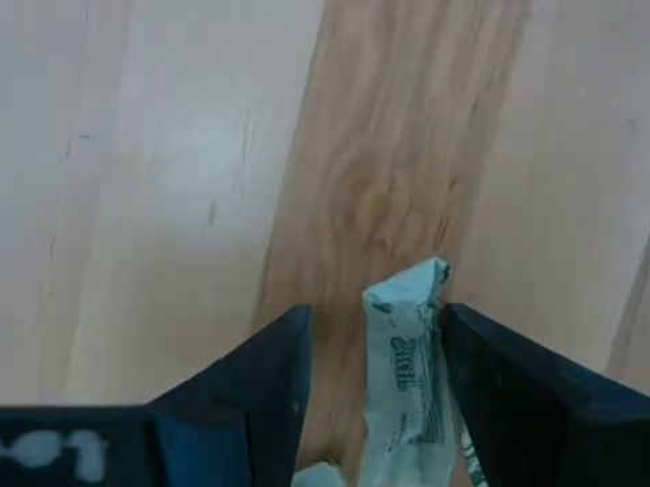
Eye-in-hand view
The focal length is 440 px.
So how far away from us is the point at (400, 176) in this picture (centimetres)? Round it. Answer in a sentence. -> The estimated depth of the point at (400, 176) from the camera is 10 cm.
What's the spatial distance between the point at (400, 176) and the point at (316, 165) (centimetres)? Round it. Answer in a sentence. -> A string stretched from the point at (400, 176) to the point at (316, 165) would measure 2 cm.
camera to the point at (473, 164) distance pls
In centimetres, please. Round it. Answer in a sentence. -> The distance between the lens and the point at (473, 164) is 10 cm.
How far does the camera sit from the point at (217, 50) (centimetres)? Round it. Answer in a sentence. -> The estimated depth of the point at (217, 50) from the camera is 10 cm.
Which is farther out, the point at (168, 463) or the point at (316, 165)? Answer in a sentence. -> Comparing the point at (316, 165) and the point at (168, 463), the more distant object is the point at (316, 165).
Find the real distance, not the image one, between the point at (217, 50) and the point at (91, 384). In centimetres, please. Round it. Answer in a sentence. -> The real-world distance between the point at (217, 50) and the point at (91, 384) is approximately 9 cm.
